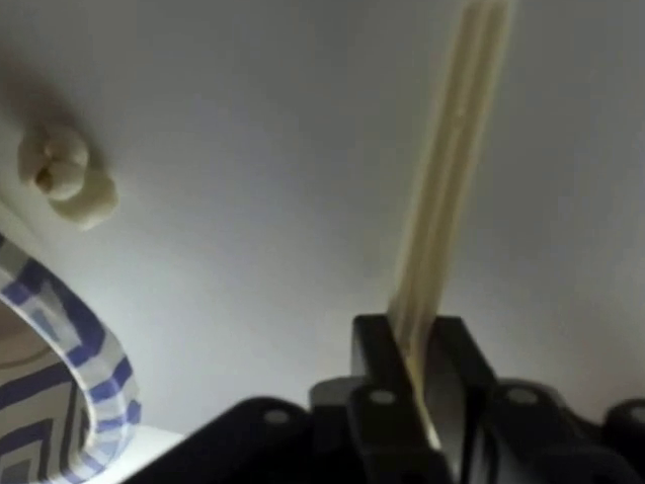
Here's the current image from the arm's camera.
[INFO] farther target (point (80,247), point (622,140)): point (80,247)
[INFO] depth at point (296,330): 19.5 cm
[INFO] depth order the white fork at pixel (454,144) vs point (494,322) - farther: point (494,322)
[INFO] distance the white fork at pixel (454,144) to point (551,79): 1.9 cm
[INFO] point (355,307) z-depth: 18.5 cm
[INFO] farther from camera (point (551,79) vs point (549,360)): point (549,360)
